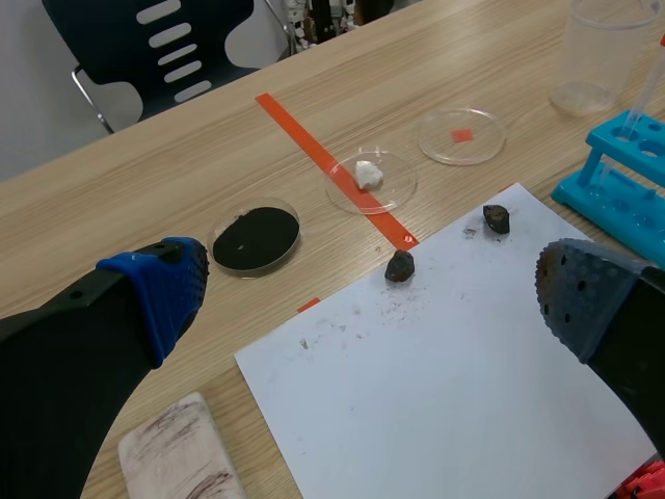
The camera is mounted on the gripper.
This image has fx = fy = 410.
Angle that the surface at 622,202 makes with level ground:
7°
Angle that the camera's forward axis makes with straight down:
39°
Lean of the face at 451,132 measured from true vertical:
90°
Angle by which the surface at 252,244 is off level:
2°
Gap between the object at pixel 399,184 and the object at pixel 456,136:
1 in
